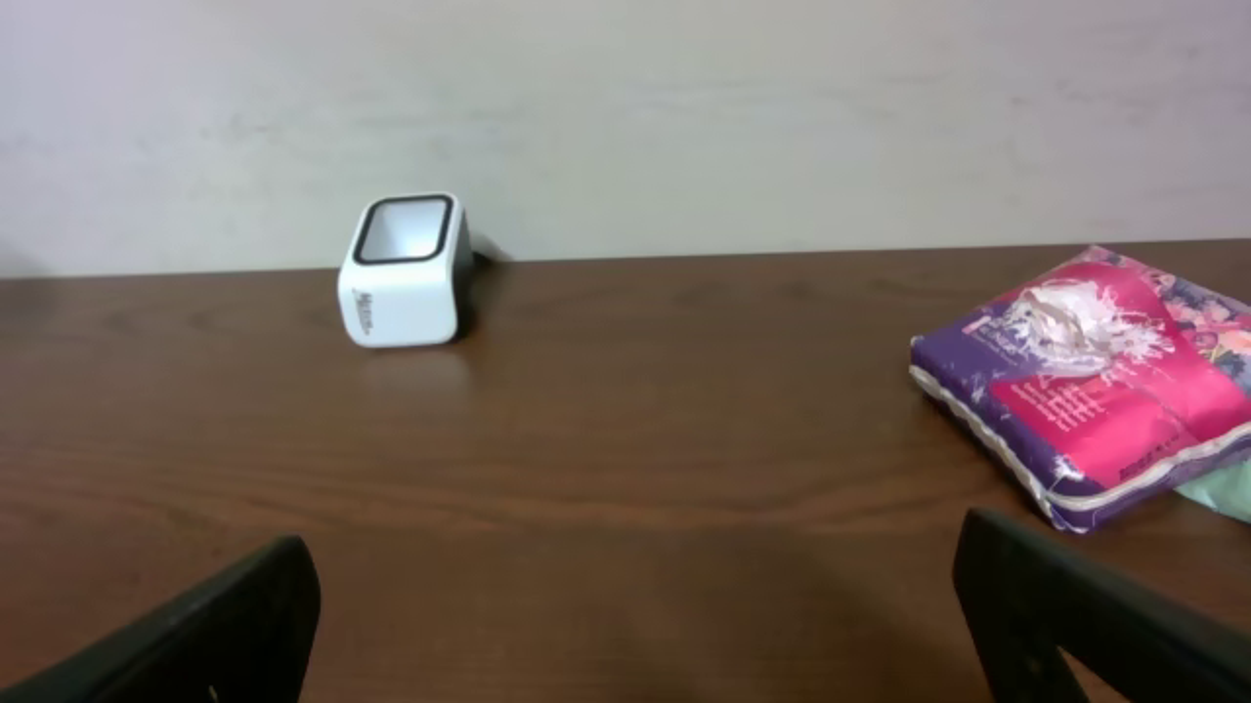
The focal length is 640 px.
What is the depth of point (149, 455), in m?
0.400
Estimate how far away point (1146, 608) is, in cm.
6.5
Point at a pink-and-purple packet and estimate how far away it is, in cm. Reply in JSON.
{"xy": [1091, 370], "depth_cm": 29.4}
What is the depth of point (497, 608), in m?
0.287
